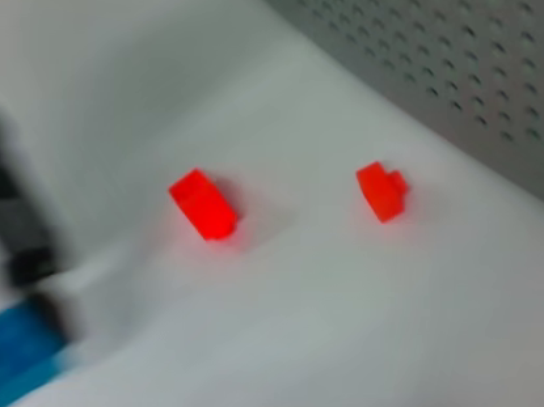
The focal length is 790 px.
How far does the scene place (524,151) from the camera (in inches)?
9.71

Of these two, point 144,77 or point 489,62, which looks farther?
point 144,77

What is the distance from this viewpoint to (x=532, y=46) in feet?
0.671

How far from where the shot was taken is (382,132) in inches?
12.46

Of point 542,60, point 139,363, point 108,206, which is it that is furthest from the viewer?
point 108,206

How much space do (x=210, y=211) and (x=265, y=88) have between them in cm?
7.0

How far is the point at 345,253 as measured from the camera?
29.5 cm

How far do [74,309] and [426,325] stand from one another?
14.1 centimetres

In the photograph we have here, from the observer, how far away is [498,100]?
23.7 cm

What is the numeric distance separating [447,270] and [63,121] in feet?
0.652

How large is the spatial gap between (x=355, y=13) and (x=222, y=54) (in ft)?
0.345

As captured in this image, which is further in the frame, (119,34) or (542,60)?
(119,34)

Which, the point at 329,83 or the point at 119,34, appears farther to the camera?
the point at 119,34

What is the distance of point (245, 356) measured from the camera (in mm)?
287

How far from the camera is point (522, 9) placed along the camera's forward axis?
197mm

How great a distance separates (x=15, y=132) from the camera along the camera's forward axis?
384 mm

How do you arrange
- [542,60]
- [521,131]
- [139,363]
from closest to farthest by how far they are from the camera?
[542,60] < [521,131] < [139,363]

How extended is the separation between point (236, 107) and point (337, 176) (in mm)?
62

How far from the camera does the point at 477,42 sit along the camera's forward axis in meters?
0.223

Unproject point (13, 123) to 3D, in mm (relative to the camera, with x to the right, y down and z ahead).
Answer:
(-128, -40, 388)

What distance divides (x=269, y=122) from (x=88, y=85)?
103mm

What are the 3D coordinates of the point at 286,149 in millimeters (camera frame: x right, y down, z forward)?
(6, -22, 327)

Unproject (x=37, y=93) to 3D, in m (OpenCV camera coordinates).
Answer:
(-0.118, -0.055, 0.393)
